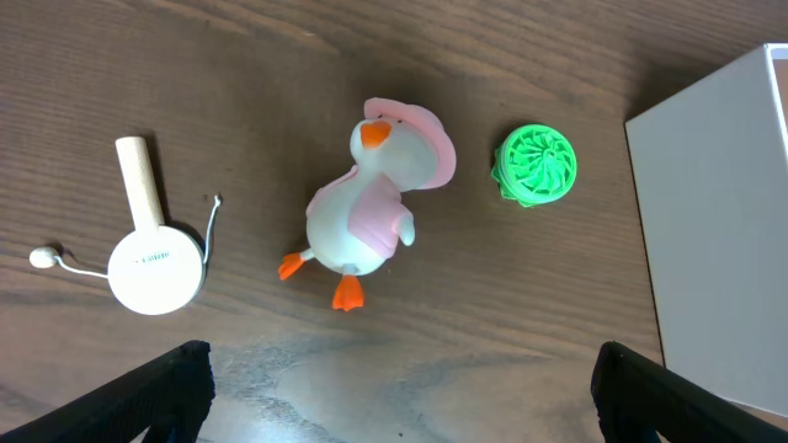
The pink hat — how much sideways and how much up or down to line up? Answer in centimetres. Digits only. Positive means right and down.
[-1.0, -3.1]

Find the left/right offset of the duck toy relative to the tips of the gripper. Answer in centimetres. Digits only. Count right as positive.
-1.9

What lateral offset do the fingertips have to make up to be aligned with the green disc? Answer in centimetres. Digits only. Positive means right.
8.8

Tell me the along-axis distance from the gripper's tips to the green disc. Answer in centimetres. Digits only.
17.2

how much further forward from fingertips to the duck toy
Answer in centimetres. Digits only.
11.6

